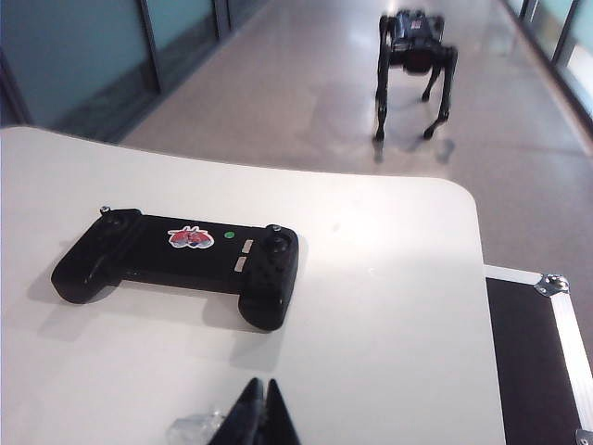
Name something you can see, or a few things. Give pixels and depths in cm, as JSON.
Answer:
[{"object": "robot dog", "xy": [414, 56], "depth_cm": 171.5}, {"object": "remote control", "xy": [177, 260], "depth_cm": 40.4}]

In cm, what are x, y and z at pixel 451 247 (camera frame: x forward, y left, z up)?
(45.7, -16.2, -2.9)

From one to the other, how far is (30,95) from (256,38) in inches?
79.27

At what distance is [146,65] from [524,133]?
192.2cm

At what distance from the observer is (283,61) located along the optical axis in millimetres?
2816

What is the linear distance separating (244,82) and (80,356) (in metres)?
2.396

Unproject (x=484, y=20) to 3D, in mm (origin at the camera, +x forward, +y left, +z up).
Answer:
(3445, -1482, 1629)

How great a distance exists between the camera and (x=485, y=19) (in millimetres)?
3468

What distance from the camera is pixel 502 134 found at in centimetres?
203.8

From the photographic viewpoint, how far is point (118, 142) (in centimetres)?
200.6

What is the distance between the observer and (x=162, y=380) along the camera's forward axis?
1.121ft

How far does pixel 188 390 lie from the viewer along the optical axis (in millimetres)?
334

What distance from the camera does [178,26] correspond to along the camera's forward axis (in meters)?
2.455

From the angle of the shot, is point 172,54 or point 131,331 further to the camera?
point 172,54

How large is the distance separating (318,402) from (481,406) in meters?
0.124

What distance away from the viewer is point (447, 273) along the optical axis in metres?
0.429

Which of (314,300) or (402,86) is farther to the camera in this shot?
(402,86)

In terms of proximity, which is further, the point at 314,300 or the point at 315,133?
the point at 315,133
